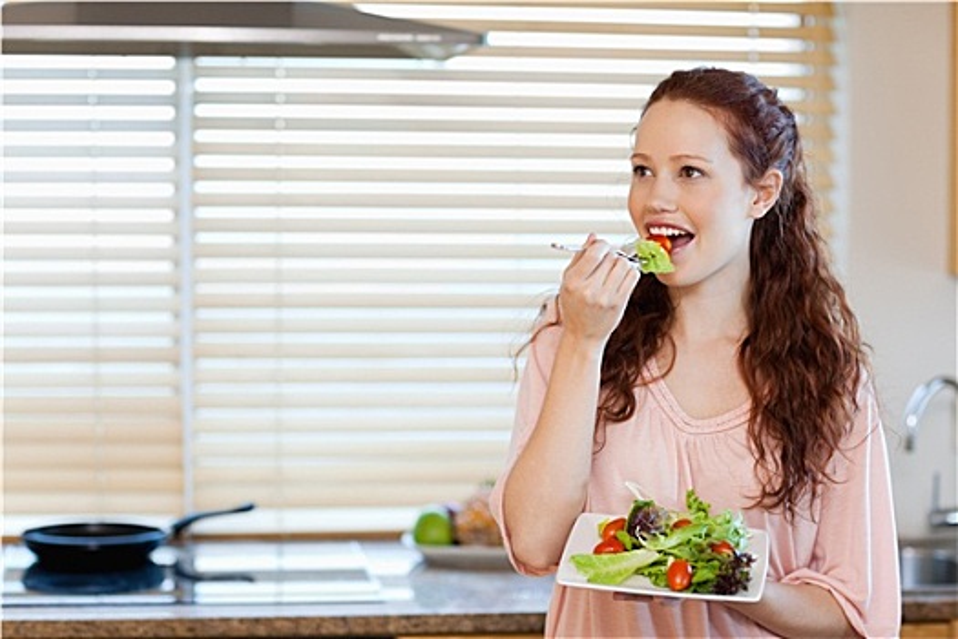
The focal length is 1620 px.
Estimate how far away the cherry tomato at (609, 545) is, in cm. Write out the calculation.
Edge pixels: (592, 551), (624, 545)
True size ≈ 3.5 cm
Size in the image = √((624 − 592)² + (551 − 545)²) = 33 px
Depth = focal length × true size / size in the image = 1620 × 3.5 / 33 = 171.8 cm
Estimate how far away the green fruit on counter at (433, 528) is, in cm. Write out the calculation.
Edge pixels: (412, 530), (454, 530)
True size ≈ 8.1 cm
Size in the image = 454 − 412 = 42 px
Depth = focal length × true size / size in the image = 1620 × 8.1 / 42 = 312.4 cm
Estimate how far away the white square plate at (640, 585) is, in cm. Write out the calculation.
Edge pixels: (562, 550), (769, 570)
True size ≈ 22.4 cm
Size in the image = √((769 − 562)² + (570 − 550)²) = 208 px
Depth = focal length × true size / size in the image = 1620 × 22.4 / 208 = 174.5 cm
